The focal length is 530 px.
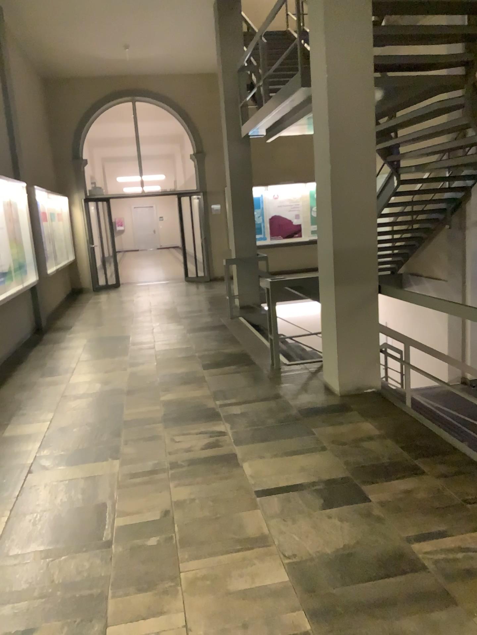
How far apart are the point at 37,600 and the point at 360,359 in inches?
116

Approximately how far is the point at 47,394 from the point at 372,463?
308 cm

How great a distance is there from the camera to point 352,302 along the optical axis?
4.32m

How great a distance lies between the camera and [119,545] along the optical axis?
2.54m

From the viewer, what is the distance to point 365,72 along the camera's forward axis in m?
3.99

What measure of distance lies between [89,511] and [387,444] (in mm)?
1854

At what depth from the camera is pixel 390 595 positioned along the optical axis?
2.10 meters

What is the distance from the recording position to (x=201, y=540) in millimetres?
2535

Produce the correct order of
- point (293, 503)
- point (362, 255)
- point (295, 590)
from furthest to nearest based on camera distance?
point (362, 255) > point (293, 503) > point (295, 590)

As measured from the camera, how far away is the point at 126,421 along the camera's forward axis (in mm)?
4102

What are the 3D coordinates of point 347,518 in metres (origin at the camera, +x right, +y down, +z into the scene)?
(0.54, 1.02, 2.63)

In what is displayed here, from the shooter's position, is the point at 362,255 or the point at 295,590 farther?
the point at 362,255

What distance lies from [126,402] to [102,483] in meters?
1.42

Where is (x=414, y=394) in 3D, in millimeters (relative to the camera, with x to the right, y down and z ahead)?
(1284, 608, 3867)

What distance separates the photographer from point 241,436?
3695 millimetres

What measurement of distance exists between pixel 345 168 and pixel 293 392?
1.84m

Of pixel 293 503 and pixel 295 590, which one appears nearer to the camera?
pixel 295 590

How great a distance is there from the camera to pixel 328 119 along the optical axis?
4.02m

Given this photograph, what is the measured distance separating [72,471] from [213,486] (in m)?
0.95

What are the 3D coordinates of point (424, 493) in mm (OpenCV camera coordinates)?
(984, 963, 2807)

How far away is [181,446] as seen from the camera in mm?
3594

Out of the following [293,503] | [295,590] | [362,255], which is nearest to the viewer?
[295,590]
